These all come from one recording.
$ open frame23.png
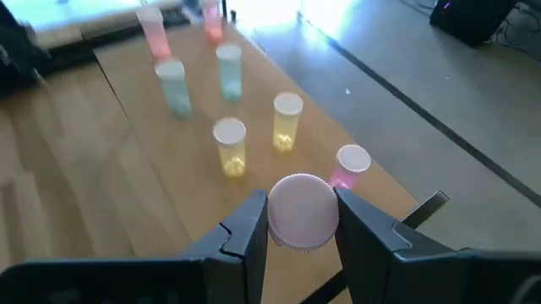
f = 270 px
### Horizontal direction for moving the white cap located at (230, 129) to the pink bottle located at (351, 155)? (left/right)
Right.

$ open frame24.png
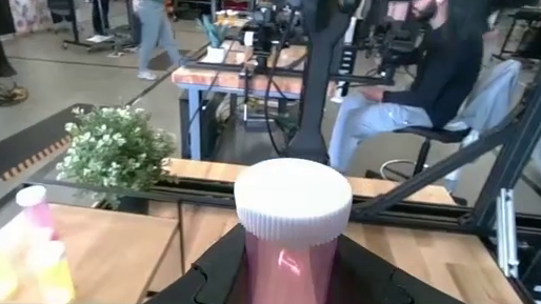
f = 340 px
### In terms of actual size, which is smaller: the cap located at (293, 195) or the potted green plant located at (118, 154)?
The cap.

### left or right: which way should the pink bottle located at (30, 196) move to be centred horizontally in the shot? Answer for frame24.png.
Right.

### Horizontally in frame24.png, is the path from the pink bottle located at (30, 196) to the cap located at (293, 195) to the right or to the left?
Right.

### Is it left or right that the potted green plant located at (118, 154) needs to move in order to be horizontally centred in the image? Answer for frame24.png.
Right.

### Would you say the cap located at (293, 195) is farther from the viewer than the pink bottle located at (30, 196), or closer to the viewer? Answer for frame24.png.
Closer.

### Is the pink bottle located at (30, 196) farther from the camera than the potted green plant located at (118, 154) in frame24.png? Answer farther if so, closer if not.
Closer.

